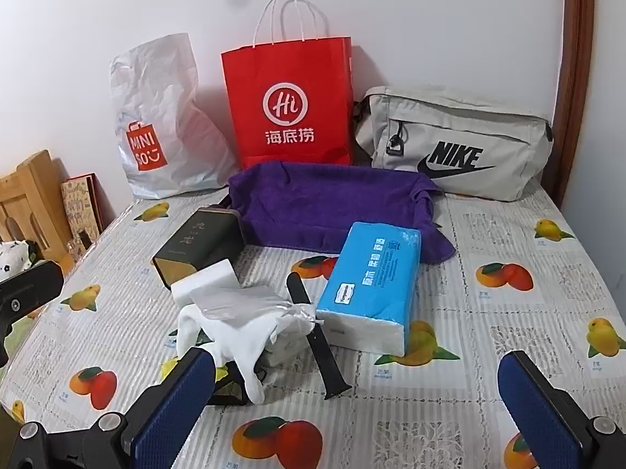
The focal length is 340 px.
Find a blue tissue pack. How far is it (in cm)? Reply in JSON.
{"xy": [371, 285], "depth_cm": 33.6}
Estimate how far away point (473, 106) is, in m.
0.528
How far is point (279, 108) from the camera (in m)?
0.569
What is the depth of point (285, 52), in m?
0.504
